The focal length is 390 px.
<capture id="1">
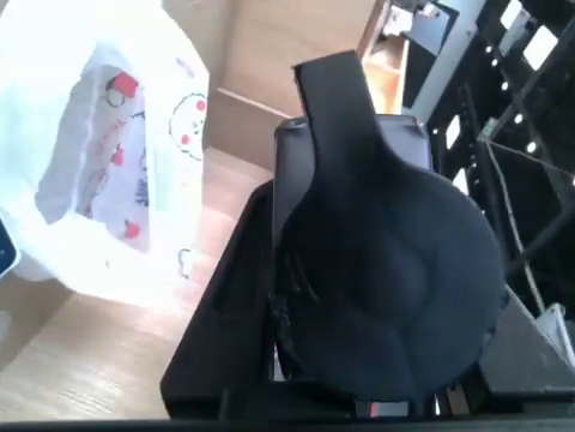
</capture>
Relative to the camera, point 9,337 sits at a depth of eighteen inches.
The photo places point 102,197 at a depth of nineteen inches.
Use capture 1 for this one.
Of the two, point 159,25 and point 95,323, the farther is point 95,323.
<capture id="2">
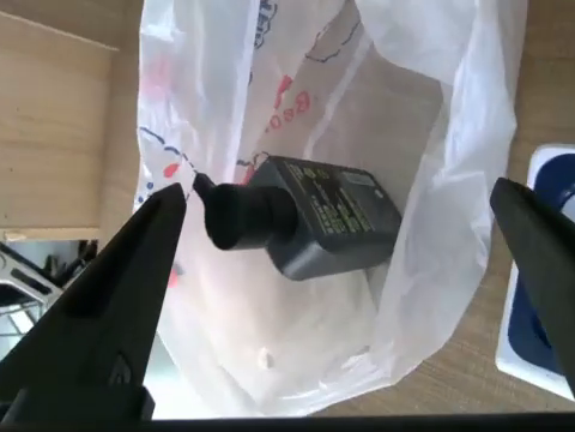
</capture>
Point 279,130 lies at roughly twelve inches from the camera.
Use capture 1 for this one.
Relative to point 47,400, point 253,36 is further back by twelve inches.
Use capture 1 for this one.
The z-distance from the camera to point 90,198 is nineteen inches.
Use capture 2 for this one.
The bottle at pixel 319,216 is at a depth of eight inches.
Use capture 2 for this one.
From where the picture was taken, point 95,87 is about twenty-two inches away.
